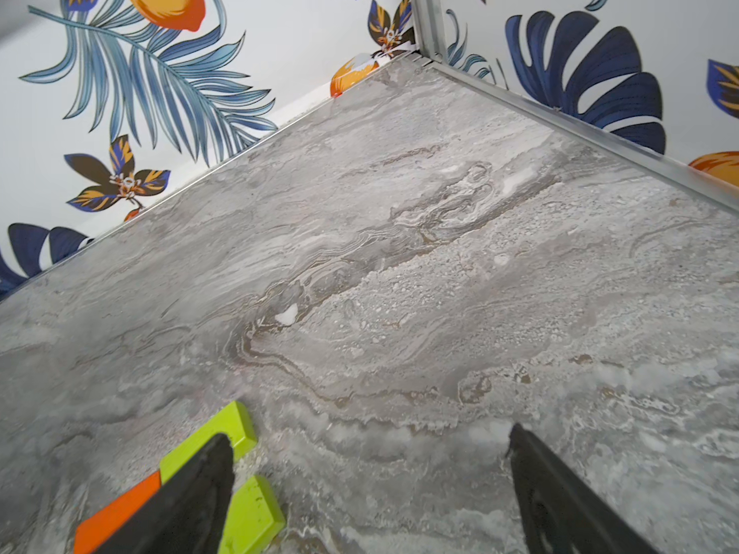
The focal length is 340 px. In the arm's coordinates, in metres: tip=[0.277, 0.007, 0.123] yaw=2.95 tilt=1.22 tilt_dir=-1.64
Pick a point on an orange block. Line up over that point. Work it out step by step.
Orange block: at (102, 525)
Where the gripper would land: (447, 516)
Offset right in the picture ≈ -0.219 m
Offset up in the picture ≈ -0.001 m
Picture right, in the arm's axes = (cos(yaw), sin(yaw)) = (cos(2.95), sin(2.95)) = (-0.982, 0.190)
Picture up, in the arm's axes = (-sin(yaw), cos(yaw)) = (-0.190, -0.982)
Move = offset right × picture right + offset up × picture up = -0.219 × (-0.982, 0.190) + (-0.001) × (-0.190, -0.982) = (0.215, -0.041) m
Target = tip + move = (0.277, 0.007) + (0.215, -0.041) = (0.492, -0.034) m
Length of the move = √(0.215² + (-0.041)²) = 0.219 m
Lined up before the move (within 0.02 m)? 0.219 ≥ 0.02, so no
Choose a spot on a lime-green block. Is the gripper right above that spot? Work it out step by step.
Lime-green block: at (230, 422)
Where the gripper would land: (447, 516)
Offset right in the picture ≈ -0.140 m
Offset up in the picture ≈ 0.052 m
Picture right, in the arm's axes = (cos(yaw), sin(yaw)) = (cos(2.95), sin(2.95)) = (-0.982, 0.190)
Picture up, in the arm's axes = (-sin(yaw), cos(yaw)) = (-0.190, -0.982)
Move = offset right × picture right + offset up × picture up = -0.140 × (-0.982, 0.190) + 0.052 × (-0.190, -0.982) = (0.128, -0.078) m
Target = tip + move = (0.277, 0.007) + (0.128, -0.078) = (0.405, -0.071) m
Length of the move = √(0.128² + (-0.078)²) = 0.150 m
Lined up (within 0.02 m)? 0.150 ≥ 0.02, so no
